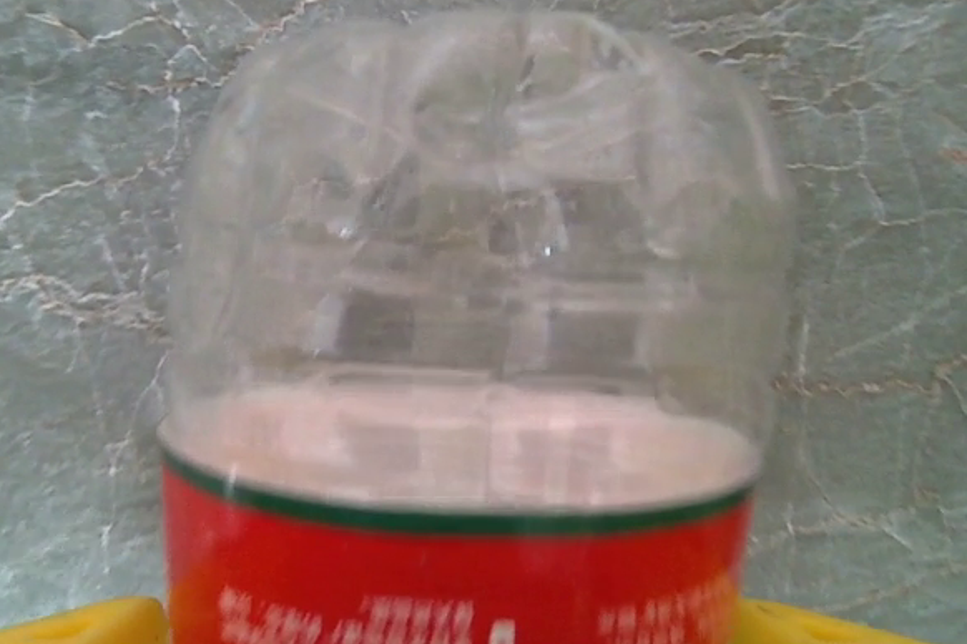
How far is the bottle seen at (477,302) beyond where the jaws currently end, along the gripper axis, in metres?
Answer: around 0.030 m
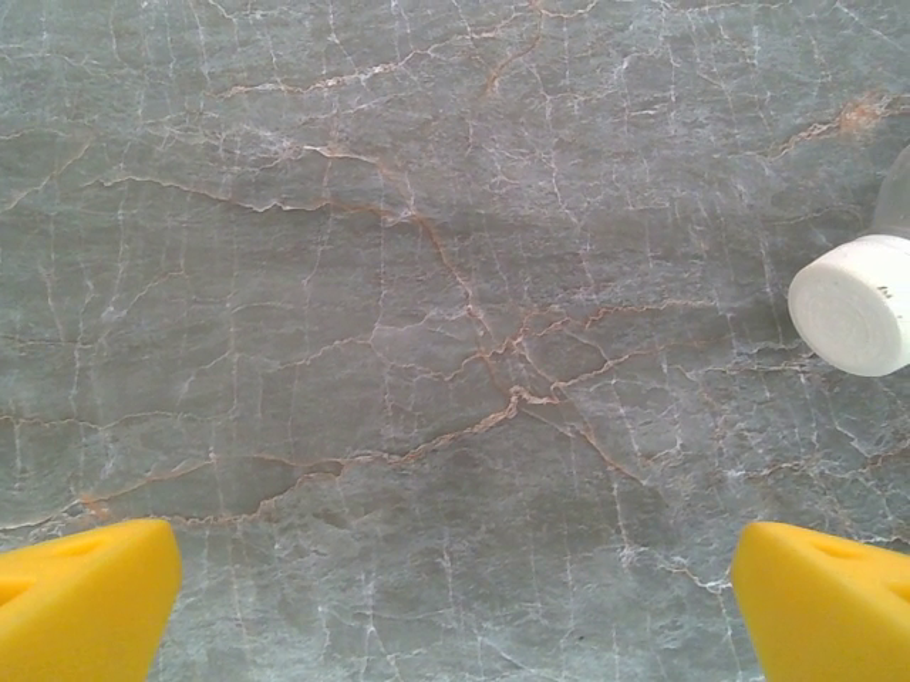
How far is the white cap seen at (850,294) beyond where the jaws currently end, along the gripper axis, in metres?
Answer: around 0.054 m
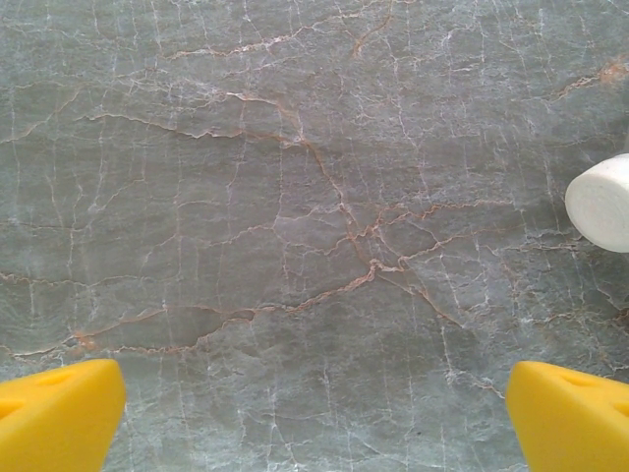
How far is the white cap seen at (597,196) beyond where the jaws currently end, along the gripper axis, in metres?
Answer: around 0.059 m
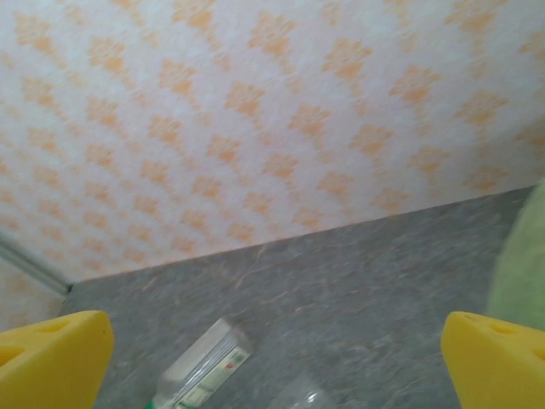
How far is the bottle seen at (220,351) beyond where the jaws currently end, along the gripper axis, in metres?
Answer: around 0.255 m
